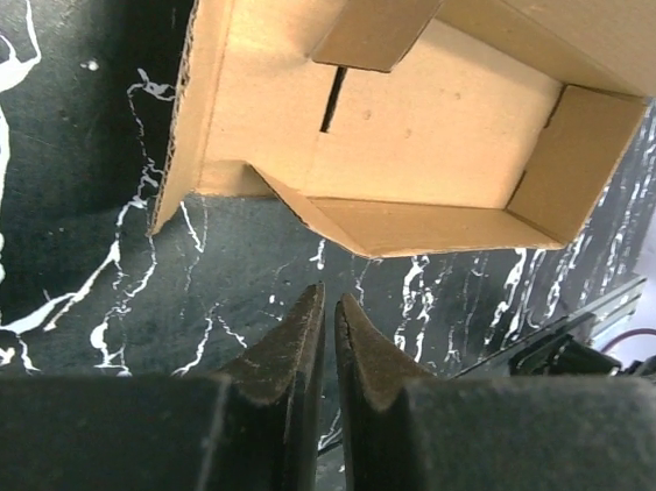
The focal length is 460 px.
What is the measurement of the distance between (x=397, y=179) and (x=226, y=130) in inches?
3.89

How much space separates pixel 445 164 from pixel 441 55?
2.32 inches

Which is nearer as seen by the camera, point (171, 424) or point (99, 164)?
point (171, 424)

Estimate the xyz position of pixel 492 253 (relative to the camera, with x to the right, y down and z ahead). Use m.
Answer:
(0.123, 0.006, 0.340)

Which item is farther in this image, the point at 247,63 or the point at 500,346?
the point at 500,346

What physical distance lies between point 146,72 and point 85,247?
2.38 inches

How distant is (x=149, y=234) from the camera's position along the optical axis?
164 millimetres

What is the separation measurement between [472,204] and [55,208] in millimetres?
223

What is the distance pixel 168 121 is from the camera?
155mm

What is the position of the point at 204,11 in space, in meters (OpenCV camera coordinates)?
(-0.029, -0.056, 0.107)

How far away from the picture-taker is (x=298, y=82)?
0.17 m

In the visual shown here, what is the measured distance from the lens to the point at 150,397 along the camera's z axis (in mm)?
33

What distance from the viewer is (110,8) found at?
13.3 centimetres

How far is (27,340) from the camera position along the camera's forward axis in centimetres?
15.0

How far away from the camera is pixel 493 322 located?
38.5 cm

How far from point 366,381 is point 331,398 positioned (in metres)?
0.21

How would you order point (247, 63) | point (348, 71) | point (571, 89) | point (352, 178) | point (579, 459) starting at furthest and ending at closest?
point (571, 89) > point (352, 178) > point (348, 71) > point (247, 63) > point (579, 459)

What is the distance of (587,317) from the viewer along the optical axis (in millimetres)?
558

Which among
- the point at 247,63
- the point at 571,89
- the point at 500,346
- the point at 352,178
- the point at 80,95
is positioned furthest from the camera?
the point at 500,346

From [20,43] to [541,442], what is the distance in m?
0.15

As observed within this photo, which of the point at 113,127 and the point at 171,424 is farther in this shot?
the point at 113,127

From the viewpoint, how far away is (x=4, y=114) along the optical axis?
12.5 centimetres

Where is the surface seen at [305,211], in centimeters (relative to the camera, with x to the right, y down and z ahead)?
(-0.8, -1.3, 16.8)
